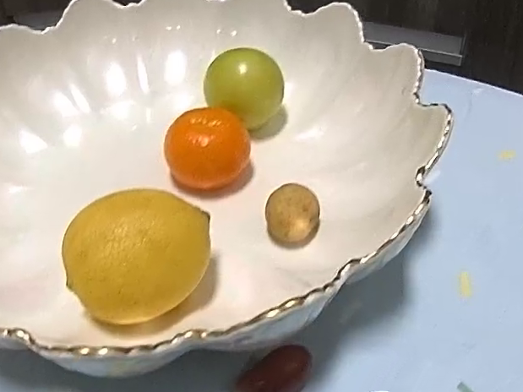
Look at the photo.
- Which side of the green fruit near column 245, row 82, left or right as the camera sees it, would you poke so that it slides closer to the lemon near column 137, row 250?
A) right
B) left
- A
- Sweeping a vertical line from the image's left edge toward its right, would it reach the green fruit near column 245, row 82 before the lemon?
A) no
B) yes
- A
